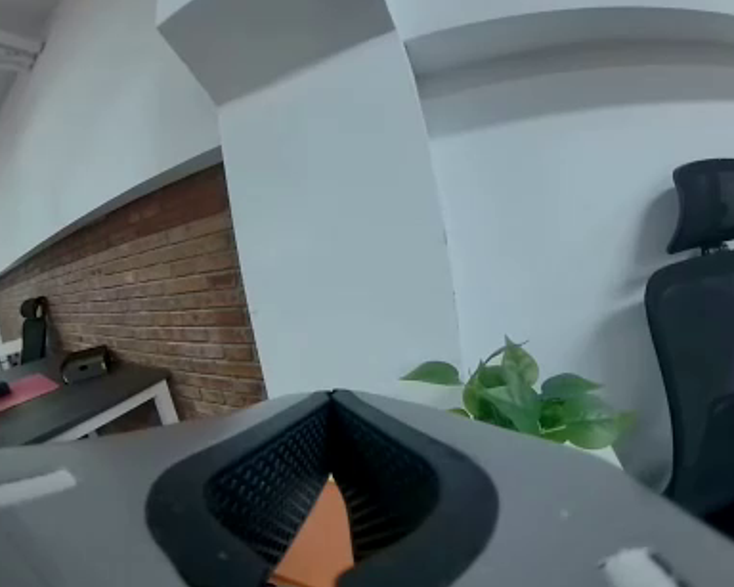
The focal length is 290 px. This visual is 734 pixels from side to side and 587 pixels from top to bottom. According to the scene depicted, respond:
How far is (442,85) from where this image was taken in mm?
529

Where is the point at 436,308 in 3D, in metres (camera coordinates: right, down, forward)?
(0.115, 0.026, 0.473)

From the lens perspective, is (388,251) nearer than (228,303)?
Yes

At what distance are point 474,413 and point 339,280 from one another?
30.1cm

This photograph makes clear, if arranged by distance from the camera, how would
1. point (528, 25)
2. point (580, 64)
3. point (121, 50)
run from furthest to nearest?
point (121, 50) → point (580, 64) → point (528, 25)

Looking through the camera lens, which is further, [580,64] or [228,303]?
[228,303]

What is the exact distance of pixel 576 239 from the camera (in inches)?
21.38

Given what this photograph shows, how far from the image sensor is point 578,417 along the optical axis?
26.2cm

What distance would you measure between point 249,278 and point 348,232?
0.239 metres

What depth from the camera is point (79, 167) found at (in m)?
0.765

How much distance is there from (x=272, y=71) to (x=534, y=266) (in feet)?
2.205

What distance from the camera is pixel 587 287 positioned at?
55.8cm

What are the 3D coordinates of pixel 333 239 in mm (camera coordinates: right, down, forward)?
(-58, -93, 494)

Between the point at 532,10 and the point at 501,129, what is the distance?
9.64 inches

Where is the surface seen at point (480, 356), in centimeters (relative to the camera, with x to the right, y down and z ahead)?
(26.3, 15.0, 65.7)

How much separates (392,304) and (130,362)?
4.383 feet

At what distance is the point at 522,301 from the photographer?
0.604m

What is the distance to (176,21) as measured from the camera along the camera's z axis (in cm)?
31.1

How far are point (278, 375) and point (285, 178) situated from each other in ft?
1.342

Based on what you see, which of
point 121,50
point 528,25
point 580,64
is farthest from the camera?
point 121,50

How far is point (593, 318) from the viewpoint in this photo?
56.8cm

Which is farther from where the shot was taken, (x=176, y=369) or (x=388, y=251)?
(x=176, y=369)

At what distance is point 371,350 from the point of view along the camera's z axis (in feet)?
1.715
